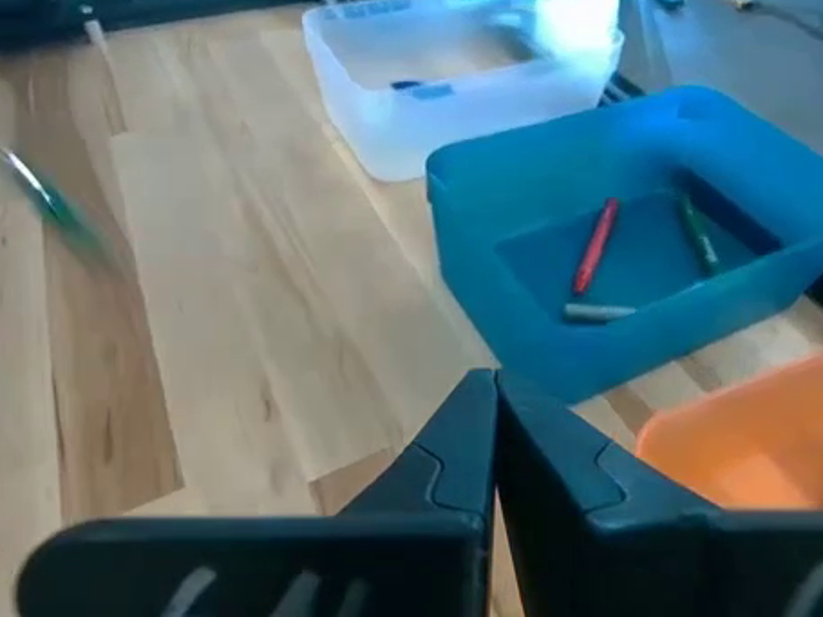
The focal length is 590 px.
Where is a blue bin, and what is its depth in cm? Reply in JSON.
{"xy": [648, 237], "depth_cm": 34.2}
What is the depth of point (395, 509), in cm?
5.9
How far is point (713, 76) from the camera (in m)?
2.347
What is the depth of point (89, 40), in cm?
49.3
